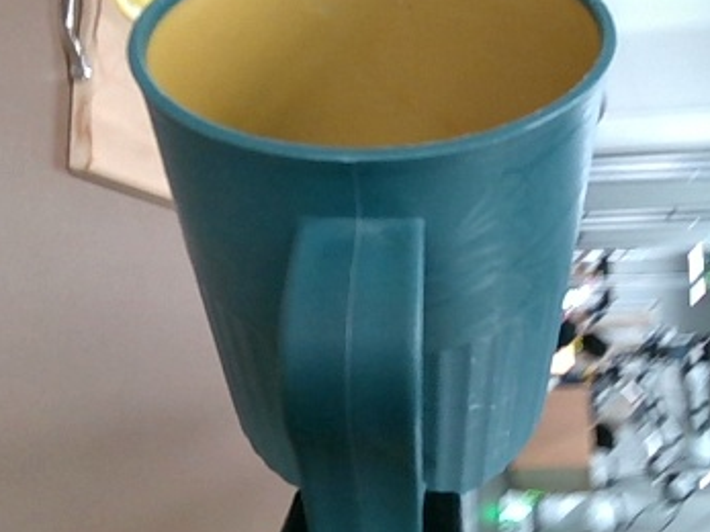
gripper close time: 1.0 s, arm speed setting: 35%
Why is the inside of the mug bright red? It isn't red; it's yellow.
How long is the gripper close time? The gripper close time is 1.0 s.
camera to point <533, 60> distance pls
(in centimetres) 14.5cm
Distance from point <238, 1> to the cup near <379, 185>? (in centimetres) 6.9cm
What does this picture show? A teal plastic mug with a yellow inside is seen up close with its handle facing the camera, with part of a wooden board on a plain surface and a cluttered, blurry room behind it.
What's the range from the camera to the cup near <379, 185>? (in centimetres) 9.8cm
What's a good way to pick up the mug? Grip it firmly by the handle.
